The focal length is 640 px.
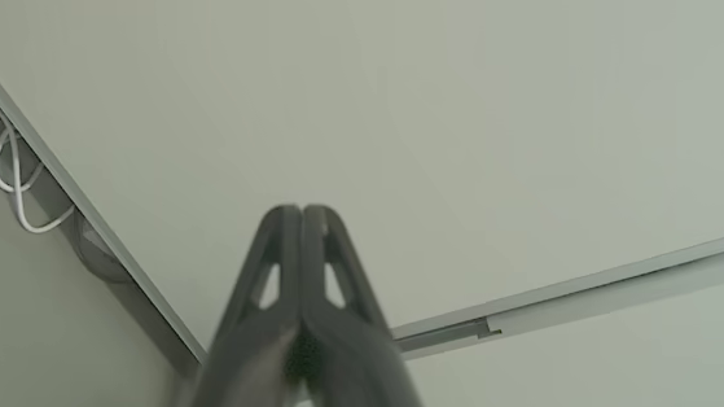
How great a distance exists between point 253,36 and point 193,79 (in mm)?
88

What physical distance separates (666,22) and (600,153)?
0.167 meters

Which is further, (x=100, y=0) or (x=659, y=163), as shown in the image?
(x=659, y=163)

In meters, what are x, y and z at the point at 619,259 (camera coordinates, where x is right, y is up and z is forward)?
(0.347, -0.075, 0.882)

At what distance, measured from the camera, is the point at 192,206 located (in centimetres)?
81.3

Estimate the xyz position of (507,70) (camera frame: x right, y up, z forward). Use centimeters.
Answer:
(16.2, 15.0, 71.7)

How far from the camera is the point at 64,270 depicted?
83.6cm

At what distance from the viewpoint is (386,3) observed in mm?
667

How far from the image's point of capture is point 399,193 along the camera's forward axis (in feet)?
2.655

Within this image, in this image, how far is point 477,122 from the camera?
75.3 centimetres

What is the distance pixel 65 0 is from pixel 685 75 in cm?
68.7

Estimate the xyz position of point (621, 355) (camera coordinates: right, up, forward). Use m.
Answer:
(0.391, -0.229, 0.992)

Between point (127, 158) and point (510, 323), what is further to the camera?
point (510, 323)

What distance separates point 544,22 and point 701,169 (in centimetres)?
29.0

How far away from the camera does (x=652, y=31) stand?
694 mm

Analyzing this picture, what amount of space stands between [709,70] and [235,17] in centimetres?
52.7

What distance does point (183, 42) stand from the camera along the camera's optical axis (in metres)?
0.683

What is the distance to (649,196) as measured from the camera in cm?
82.0

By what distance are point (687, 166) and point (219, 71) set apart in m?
0.573

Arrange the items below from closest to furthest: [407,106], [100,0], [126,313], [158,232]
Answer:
[100,0] → [407,106] → [158,232] → [126,313]

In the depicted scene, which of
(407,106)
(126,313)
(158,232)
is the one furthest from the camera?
(126,313)

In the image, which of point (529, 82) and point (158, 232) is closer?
point (529, 82)

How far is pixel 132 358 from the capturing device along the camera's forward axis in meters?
0.928
